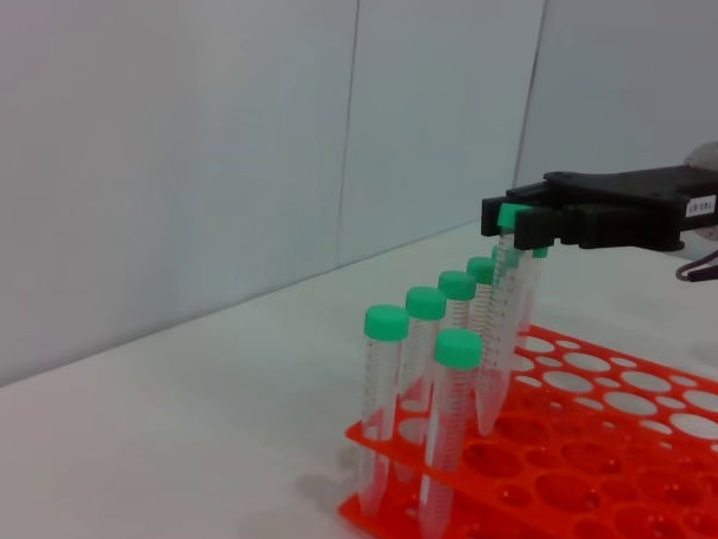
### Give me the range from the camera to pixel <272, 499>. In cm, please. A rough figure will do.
roughly 38 cm

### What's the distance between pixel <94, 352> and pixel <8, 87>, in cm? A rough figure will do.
roughly 19 cm

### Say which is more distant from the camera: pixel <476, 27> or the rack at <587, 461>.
pixel <476, 27>

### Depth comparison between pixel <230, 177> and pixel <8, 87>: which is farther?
pixel <230, 177>

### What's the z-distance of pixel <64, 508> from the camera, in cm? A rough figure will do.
roughly 36 cm

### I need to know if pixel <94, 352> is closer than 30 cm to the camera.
no

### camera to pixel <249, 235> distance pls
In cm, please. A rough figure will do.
roughly 61 cm

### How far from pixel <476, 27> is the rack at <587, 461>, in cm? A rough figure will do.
roughly 57 cm

